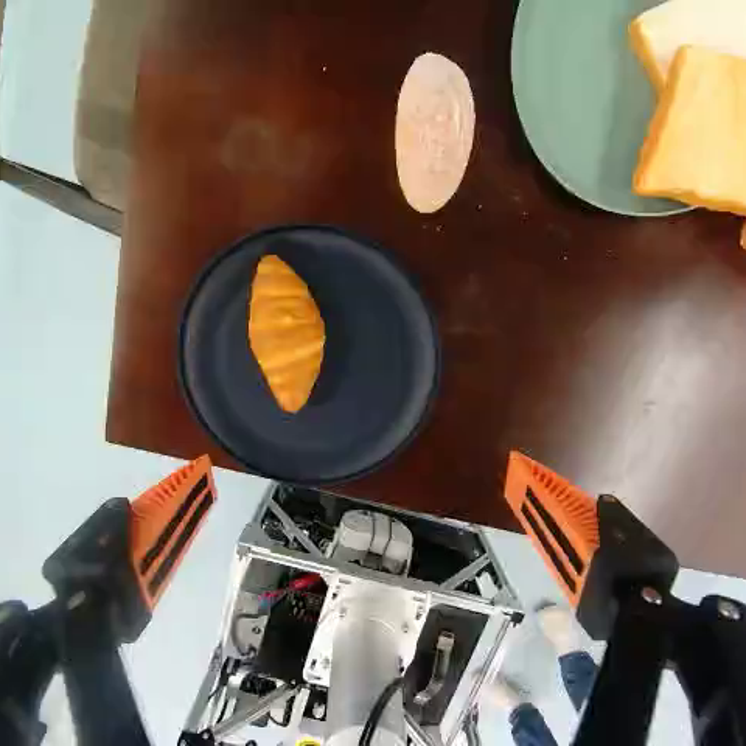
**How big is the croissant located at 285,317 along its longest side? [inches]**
5.3

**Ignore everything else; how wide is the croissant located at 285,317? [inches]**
2.6

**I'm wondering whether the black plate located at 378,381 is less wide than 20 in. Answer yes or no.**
yes

